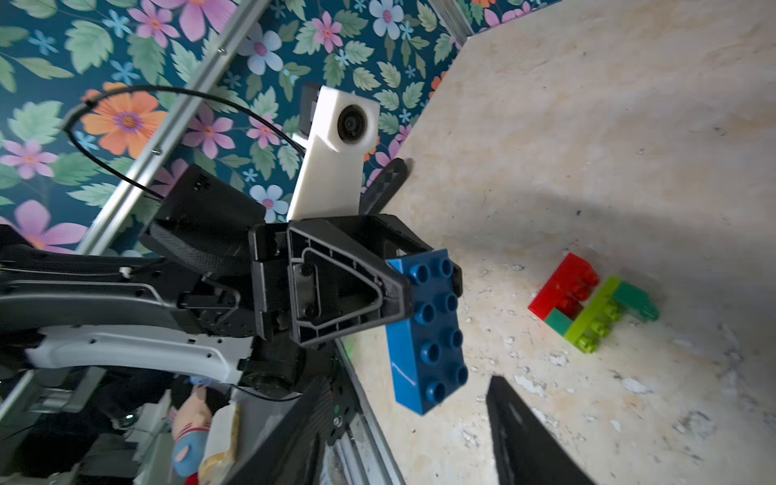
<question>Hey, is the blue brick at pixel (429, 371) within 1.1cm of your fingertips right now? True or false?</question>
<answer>false</answer>
